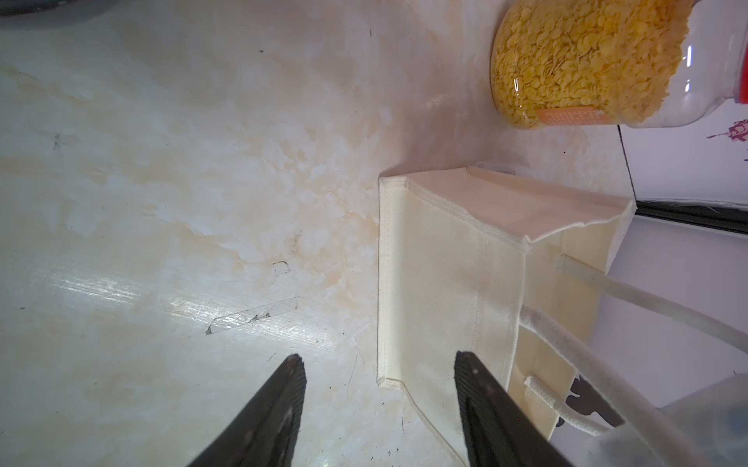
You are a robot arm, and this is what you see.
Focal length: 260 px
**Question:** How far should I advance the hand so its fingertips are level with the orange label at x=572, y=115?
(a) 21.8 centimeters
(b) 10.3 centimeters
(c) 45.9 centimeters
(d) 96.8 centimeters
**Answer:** a

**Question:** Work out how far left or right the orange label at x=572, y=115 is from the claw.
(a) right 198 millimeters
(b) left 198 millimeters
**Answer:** a

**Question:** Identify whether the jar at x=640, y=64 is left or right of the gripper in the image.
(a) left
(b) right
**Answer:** b

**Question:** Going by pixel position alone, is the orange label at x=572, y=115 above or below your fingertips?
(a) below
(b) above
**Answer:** b

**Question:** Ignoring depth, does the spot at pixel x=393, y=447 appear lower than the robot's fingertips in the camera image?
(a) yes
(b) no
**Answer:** a

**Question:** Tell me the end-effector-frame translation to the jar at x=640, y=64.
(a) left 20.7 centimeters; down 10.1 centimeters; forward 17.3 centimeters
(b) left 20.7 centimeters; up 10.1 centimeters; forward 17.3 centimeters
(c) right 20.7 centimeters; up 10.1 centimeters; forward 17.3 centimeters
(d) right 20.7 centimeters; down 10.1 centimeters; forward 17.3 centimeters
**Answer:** c

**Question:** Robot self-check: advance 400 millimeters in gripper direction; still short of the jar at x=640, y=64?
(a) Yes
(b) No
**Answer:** b

